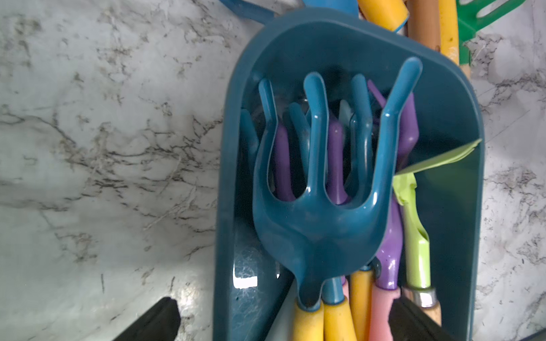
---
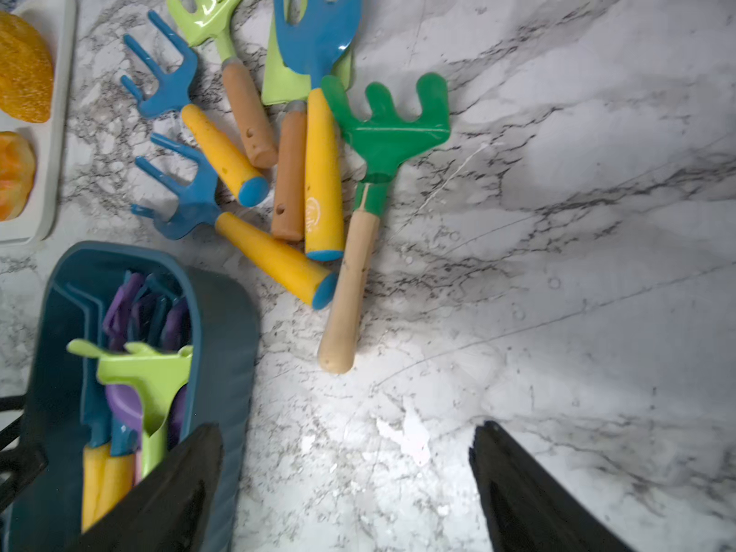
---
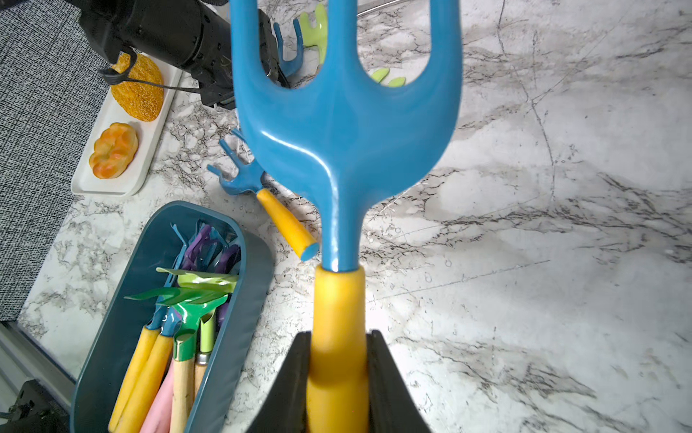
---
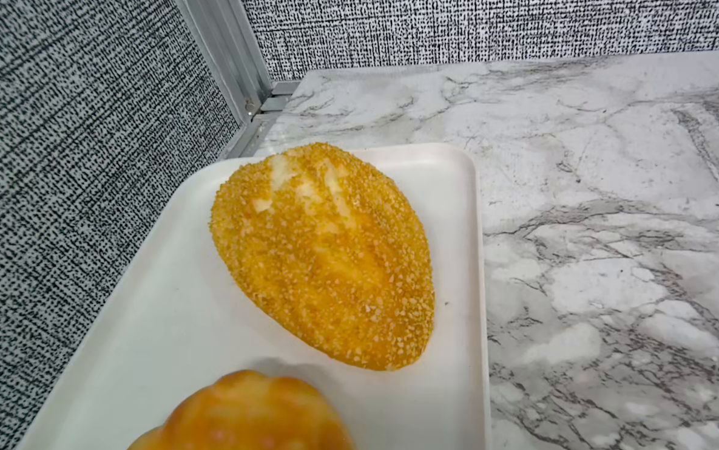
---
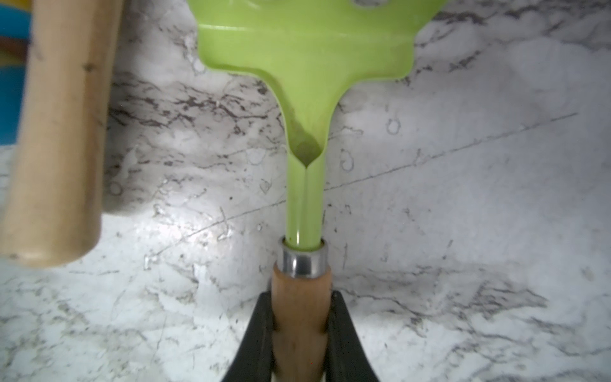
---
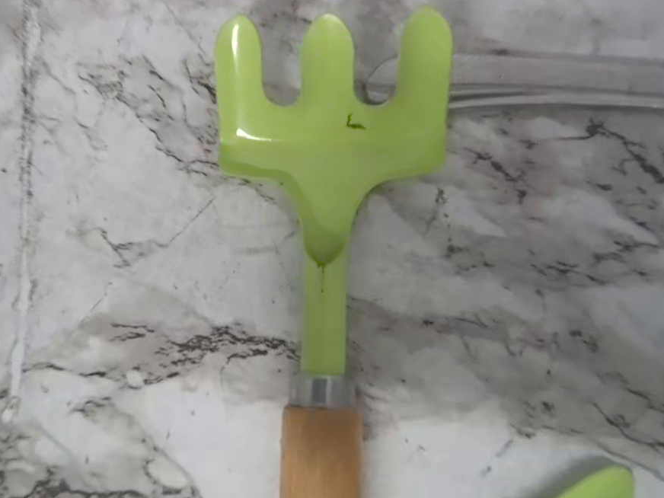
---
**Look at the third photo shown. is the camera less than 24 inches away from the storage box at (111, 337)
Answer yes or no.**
yes

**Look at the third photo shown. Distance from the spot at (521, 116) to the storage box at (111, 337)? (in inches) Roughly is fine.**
19

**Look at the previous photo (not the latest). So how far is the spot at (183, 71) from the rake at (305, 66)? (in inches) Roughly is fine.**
2

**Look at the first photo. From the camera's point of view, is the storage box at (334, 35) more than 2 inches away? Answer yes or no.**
yes

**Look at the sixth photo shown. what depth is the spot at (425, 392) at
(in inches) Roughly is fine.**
6

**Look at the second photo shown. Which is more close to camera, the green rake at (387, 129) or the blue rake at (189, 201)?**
green rake

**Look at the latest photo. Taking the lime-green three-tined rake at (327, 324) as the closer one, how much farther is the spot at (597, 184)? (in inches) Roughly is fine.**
1

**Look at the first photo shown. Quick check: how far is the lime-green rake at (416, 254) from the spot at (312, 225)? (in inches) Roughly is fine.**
3

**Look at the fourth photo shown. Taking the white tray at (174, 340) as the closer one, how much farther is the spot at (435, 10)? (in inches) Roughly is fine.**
6

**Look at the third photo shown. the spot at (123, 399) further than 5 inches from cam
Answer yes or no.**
yes

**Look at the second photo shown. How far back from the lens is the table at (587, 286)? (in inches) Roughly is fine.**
6

